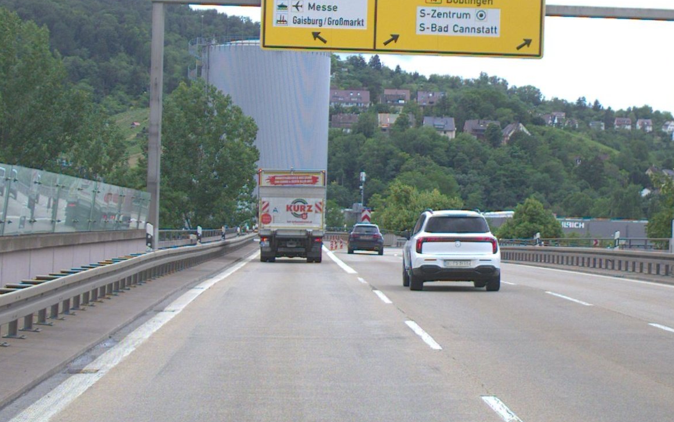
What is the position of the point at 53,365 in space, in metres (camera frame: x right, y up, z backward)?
(-2.76, -1.49, -19.33)

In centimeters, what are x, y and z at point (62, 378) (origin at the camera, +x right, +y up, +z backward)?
(-257, -156, -1859)

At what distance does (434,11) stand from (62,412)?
137ft

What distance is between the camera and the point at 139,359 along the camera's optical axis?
21158 mm

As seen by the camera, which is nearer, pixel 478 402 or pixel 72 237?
pixel 478 402

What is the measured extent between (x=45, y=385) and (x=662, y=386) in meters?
5.78

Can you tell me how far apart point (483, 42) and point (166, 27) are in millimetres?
9060

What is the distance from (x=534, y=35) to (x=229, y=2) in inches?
341

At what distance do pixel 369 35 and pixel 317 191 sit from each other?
19.5 m

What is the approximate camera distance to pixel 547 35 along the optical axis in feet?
185

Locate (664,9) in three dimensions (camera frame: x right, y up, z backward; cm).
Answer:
(927, 565, -5652)

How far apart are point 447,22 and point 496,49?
5.20ft

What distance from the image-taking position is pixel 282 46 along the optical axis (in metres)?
56.3

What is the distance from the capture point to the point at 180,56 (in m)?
56.6

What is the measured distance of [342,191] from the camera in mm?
75329

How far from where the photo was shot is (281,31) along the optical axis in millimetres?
56316

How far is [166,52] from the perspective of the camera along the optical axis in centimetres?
5656

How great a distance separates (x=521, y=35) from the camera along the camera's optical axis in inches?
2220

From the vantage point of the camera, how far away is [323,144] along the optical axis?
7532 cm
